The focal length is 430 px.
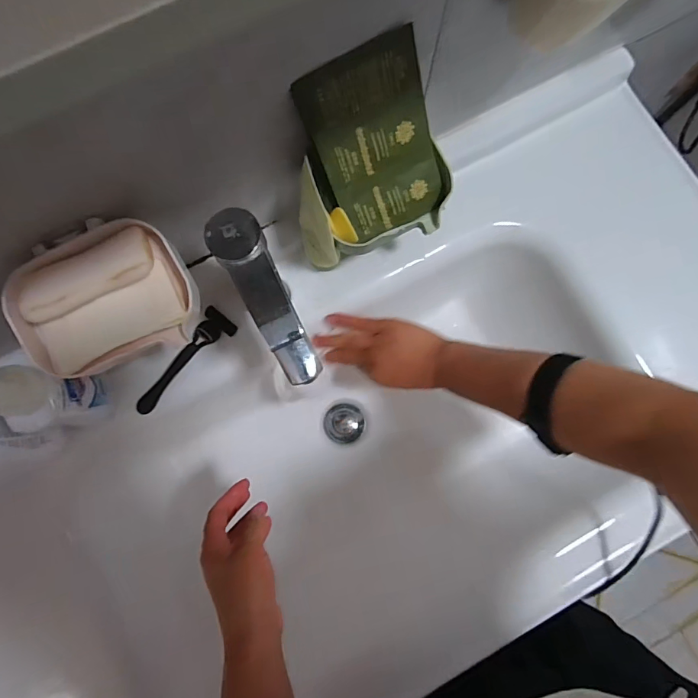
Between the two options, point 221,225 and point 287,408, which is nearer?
point 221,225

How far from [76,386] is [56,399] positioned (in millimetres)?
30

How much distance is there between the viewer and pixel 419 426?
611 millimetres

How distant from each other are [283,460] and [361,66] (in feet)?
1.55

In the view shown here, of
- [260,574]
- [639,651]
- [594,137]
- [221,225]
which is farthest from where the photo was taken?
[594,137]

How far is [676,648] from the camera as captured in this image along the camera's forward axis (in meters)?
1.09

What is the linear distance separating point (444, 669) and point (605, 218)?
24.96 inches

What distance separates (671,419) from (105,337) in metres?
0.40

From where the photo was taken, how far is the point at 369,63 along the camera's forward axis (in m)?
0.33

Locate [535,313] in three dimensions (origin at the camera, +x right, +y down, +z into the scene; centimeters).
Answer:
(23.4, -4.4, 53.8)

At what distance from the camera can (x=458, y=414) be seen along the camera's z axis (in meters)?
0.60

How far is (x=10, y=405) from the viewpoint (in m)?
0.35

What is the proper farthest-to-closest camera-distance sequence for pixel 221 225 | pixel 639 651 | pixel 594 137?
pixel 594 137, pixel 639 651, pixel 221 225

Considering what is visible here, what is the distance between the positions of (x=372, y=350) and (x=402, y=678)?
1.028 feet

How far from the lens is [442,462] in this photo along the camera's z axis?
59.6 cm

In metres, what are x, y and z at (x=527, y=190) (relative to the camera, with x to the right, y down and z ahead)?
(0.308, -0.274, 0.743)

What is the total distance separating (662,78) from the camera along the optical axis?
2.235ft

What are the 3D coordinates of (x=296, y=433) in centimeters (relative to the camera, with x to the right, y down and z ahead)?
(-7.4, 12.0, 61.0)

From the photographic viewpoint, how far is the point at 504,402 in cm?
38.8

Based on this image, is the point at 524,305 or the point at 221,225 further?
the point at 524,305

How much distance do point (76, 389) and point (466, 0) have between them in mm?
468

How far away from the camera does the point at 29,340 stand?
0.32 meters

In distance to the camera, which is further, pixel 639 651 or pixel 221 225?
pixel 639 651
